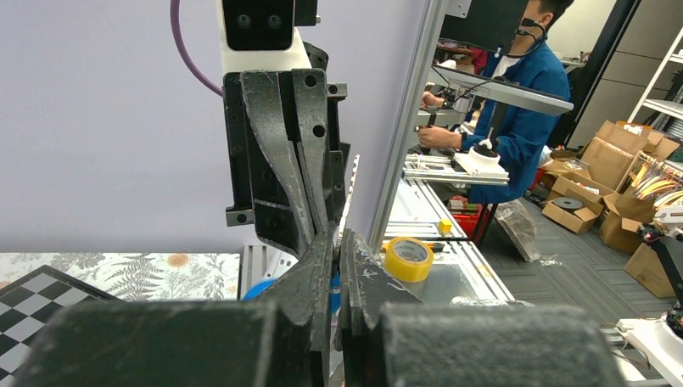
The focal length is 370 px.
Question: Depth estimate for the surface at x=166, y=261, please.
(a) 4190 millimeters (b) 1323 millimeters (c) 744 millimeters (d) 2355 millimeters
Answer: c

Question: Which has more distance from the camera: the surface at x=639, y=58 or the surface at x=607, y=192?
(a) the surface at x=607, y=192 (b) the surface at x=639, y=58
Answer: b

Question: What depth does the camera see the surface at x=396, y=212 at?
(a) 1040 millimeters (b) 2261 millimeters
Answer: a

